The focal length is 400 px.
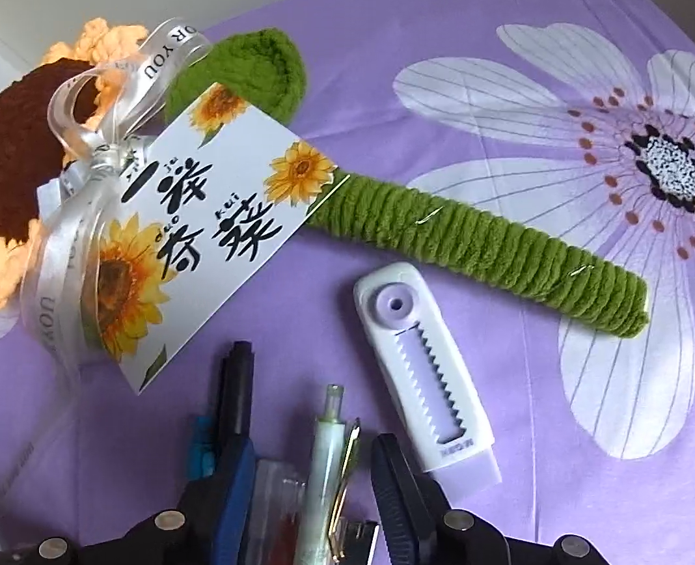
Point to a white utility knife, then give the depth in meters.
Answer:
(425, 378), 0.115 meters

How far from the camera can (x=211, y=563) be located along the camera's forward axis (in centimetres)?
6.0

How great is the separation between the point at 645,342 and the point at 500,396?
2.37 inches

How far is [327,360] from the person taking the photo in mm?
138

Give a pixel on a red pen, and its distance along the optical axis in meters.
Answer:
[278,556], 0.108 meters

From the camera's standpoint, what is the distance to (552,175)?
145 millimetres

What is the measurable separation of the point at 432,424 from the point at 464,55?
0.182 m

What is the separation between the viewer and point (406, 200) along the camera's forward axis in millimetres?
127

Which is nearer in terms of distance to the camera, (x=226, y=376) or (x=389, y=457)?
(x=389, y=457)

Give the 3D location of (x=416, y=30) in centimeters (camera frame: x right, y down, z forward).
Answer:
(4.3, -14.8, 19.9)

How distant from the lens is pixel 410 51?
19.2cm

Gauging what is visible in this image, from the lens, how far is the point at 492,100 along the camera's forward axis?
0.167 meters

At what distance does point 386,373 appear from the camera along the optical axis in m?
0.121

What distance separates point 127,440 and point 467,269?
5.96 inches

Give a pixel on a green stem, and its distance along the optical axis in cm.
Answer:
(477,241), 11.9 cm

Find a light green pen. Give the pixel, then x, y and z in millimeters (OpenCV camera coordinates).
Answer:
(314,534), at (-8, 73, 100)

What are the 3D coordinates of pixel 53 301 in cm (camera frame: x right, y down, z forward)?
(-10.7, 0.3, 11.8)

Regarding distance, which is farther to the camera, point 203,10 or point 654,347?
point 203,10

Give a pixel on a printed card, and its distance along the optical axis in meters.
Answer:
(190, 235), 0.139 meters

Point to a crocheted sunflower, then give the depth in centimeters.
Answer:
(15, 183), 15.8 centimeters

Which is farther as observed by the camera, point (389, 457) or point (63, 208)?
point (63, 208)

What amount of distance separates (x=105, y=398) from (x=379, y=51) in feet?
0.744

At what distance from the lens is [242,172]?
140 millimetres
